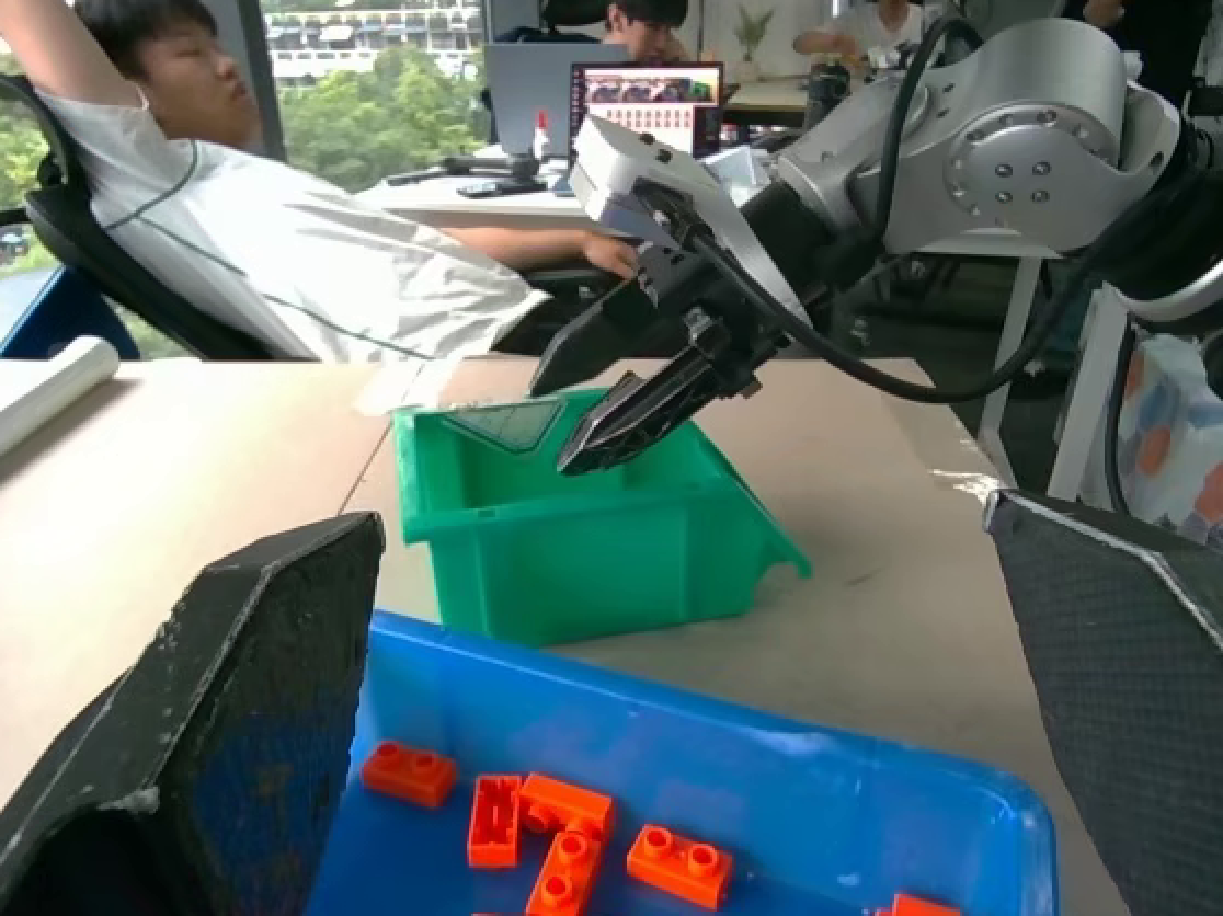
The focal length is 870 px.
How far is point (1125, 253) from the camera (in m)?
0.29
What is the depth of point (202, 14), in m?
1.09
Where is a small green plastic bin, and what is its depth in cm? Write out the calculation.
Position in the image: (549, 557)
Opposite edges: (404, 536), (752, 497)
Apparent size = sqrt((752 - 404)^2 + (536 - 497)^2) = 350 px
True size ≈ 12.8 cm
Distance = focal length * true size / apparent size = 870 * 12.8 / 350 = 31.8 cm
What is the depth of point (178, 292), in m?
1.05
